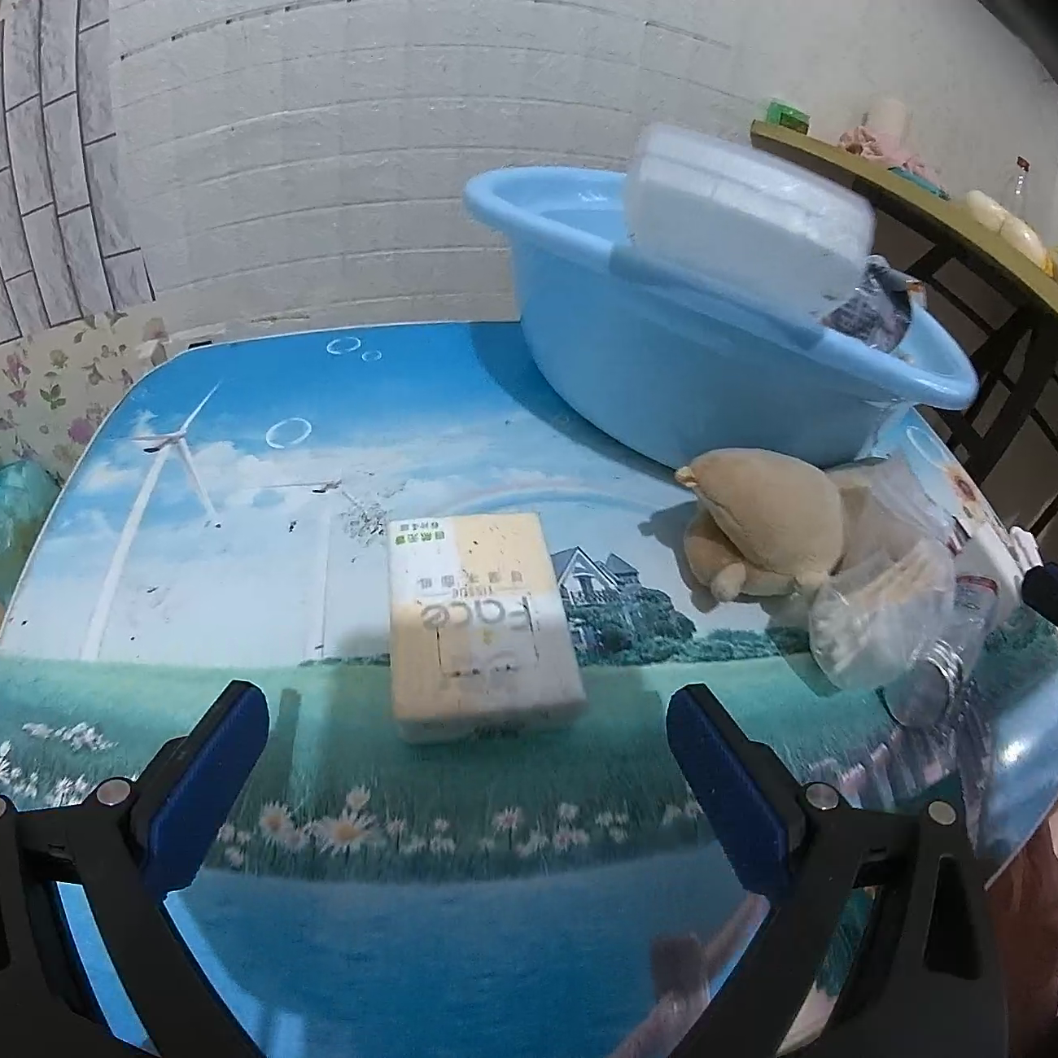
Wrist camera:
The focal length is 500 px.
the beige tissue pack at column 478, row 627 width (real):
46 mm
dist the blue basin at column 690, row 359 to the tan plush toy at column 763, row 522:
56 mm
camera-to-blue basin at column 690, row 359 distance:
140 mm
